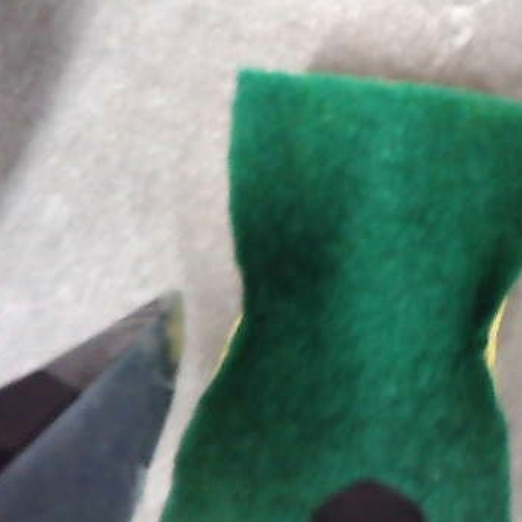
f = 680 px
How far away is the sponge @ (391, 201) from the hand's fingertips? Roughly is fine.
1 in, roughly.
